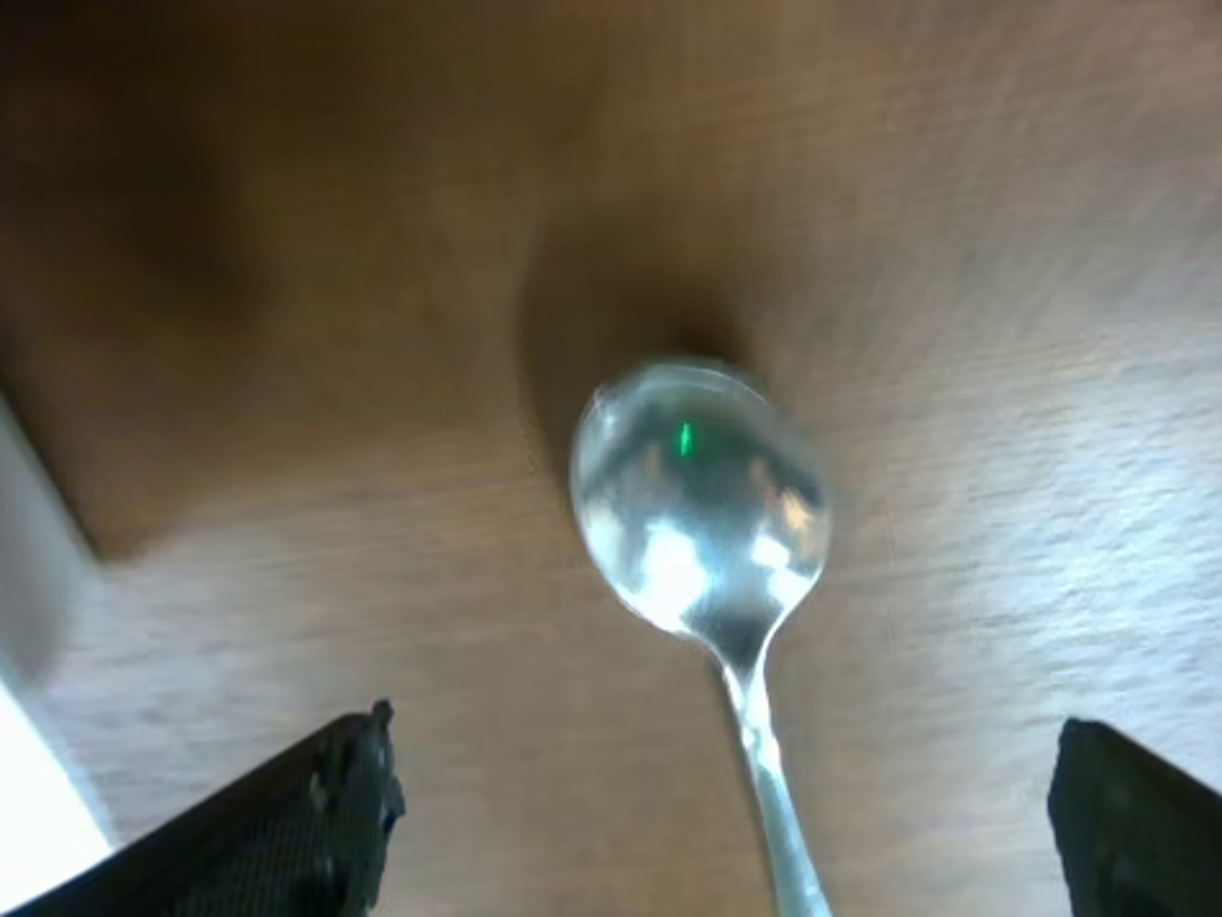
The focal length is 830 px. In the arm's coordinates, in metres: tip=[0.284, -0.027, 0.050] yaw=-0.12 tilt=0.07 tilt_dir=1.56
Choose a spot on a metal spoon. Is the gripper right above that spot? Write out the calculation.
Metal spoon: at (698, 480)
Where the gripper would land: (717, 577)
Offset right in the image: about -0.003 m
Offset up in the image: about 0.016 m
Image right, in the arm's axes = (cos(yaw), sin(yaw)) = (cos(-0.12), sin(-0.12)) = (0.993, -0.120)
Image up, in the arm's axes = (-sin(yaw), cos(yaw)) = (0.120, 0.993)
Move = offset right * image right + offset up * image up = -0.003 * (0.993, -0.120) + 0.016 * (0.120, 0.993) = (-0.001, 0.016) m
New position = tip + move = (0.284, -0.027) + (-0.001, 0.016) = (0.283, -0.011) m
Distance to move = sqrt((-0.001)^2 + 0.016^2) = 0.016 m
Lined up (within 0.02 m)? 0.016 < 0.02, so yes
